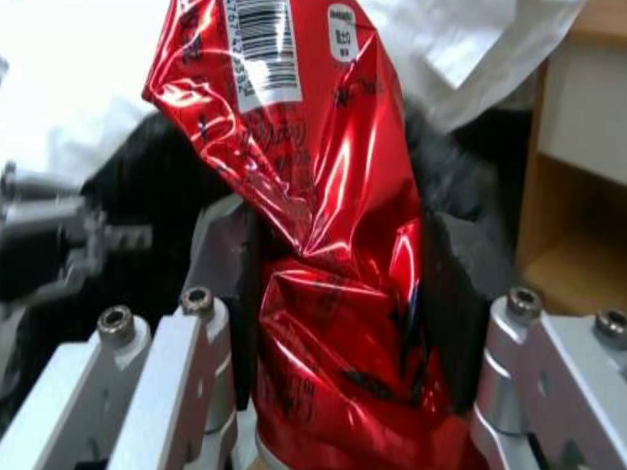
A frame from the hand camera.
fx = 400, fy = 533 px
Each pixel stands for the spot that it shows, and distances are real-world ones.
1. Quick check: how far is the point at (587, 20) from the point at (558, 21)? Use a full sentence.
A straight line from the point at (587, 20) to the point at (558, 21) would be 60 millimetres long.
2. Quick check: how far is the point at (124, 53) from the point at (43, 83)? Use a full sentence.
A straight line from the point at (124, 53) to the point at (43, 83) would be 77 millimetres long.
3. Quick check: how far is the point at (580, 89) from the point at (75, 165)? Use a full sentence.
A straight line from the point at (580, 89) to the point at (75, 165) would be 647 millimetres long.
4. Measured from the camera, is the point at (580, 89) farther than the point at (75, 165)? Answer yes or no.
Yes.
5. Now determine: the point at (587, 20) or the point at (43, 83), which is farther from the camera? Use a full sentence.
Between the point at (587, 20) and the point at (43, 83), the more distant from the lens is the point at (587, 20).
